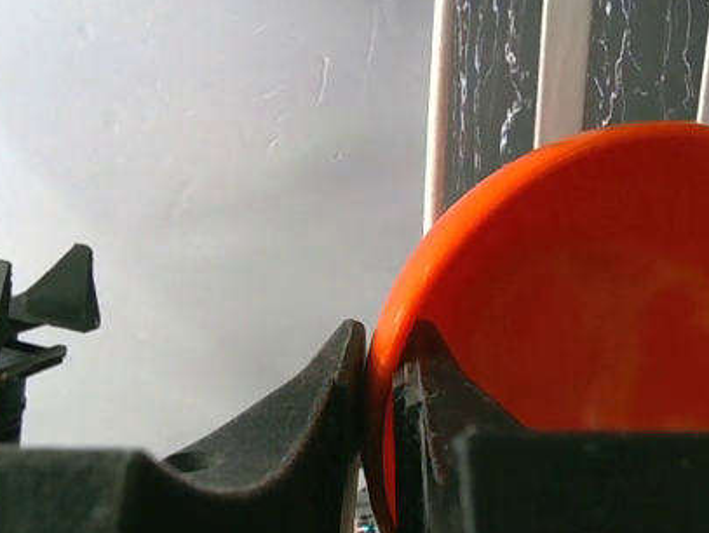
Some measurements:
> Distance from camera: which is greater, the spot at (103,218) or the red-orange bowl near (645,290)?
the spot at (103,218)
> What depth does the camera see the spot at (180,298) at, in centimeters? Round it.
91 cm
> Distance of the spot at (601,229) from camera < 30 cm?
yes
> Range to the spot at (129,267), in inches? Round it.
35 in
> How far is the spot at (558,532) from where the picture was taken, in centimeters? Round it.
3 cm
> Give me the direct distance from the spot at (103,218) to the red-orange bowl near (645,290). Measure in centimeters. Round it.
81 cm
